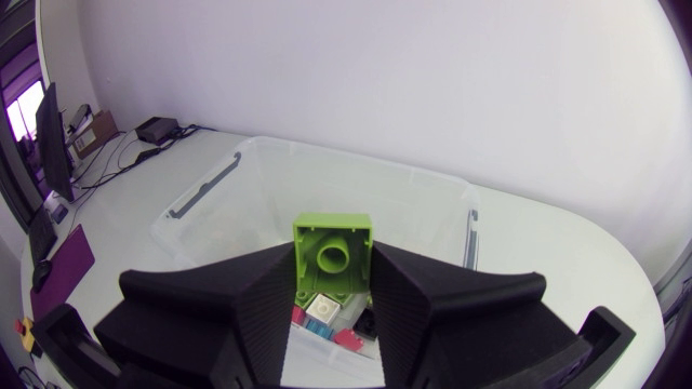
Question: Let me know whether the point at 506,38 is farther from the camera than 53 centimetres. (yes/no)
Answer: no

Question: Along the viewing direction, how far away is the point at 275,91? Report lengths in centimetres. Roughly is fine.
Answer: about 55 centimetres

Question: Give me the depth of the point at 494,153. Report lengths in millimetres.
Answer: about 433 millimetres

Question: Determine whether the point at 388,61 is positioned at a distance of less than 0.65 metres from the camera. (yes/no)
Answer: yes

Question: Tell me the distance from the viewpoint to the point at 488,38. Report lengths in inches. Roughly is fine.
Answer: about 13 inches

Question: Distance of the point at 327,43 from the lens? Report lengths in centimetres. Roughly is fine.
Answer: about 45 centimetres

